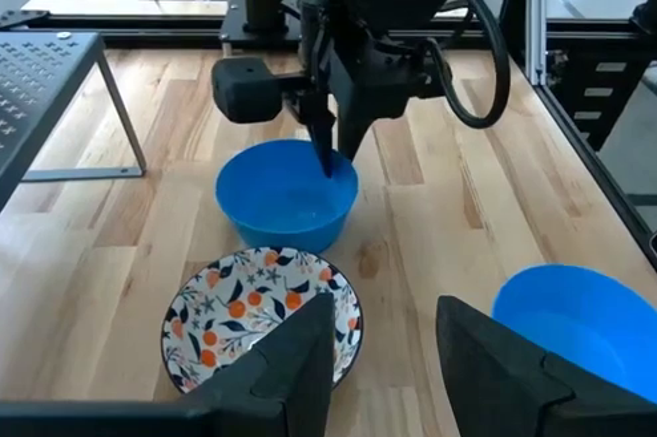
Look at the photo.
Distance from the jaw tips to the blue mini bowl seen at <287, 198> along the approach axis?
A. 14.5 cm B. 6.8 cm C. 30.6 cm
C

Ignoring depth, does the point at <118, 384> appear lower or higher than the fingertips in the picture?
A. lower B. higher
A

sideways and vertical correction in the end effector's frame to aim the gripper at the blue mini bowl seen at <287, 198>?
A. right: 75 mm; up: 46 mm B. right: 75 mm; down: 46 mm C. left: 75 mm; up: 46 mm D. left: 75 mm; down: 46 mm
D

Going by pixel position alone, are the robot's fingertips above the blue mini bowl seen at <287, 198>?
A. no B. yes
A

